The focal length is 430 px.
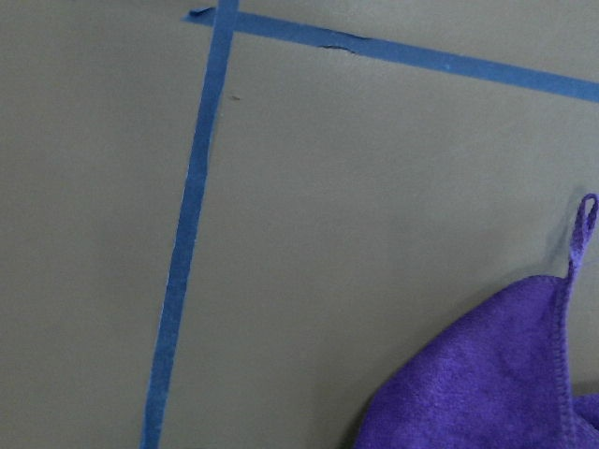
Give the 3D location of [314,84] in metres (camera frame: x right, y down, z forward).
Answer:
(0.007, -0.069, 0.214)

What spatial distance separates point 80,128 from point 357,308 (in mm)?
160

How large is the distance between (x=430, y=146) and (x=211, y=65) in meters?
0.115

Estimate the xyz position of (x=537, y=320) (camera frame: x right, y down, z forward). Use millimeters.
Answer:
(115, 47, 210)

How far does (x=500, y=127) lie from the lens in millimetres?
220

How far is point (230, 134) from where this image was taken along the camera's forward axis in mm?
211

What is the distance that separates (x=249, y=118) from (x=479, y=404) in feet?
0.574

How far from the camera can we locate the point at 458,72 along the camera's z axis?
0.219 metres

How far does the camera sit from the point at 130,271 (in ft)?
0.683

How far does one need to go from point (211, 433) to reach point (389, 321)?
0.339ft

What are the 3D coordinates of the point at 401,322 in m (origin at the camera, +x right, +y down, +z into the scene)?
(0.051, 0.050, 0.218)

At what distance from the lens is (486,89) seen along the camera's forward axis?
220mm

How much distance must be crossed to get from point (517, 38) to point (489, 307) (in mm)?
137

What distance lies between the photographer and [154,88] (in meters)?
0.209

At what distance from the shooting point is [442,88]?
0.218 m

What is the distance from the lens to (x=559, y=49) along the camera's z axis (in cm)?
22.3

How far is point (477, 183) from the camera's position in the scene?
220 millimetres

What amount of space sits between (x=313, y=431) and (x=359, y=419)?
0.024 metres
